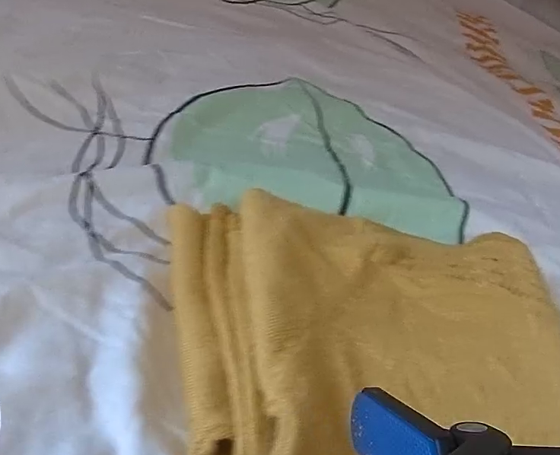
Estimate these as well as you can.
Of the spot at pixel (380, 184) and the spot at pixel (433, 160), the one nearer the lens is the spot at pixel (380, 184).
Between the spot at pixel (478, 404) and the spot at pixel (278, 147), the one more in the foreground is the spot at pixel (478, 404).
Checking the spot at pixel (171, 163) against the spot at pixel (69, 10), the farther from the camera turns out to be the spot at pixel (69, 10).
